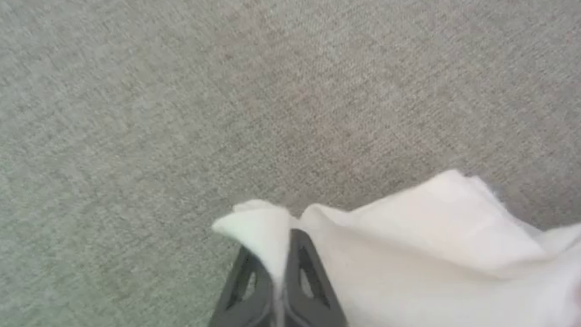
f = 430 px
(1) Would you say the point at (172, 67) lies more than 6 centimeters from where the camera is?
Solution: yes
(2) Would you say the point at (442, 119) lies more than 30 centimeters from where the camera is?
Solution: no
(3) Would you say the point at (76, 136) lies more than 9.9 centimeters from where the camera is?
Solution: yes
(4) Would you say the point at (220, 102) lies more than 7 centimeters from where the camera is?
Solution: yes
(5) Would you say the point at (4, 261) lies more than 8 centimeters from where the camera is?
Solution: yes
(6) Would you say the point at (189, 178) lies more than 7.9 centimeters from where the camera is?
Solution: yes
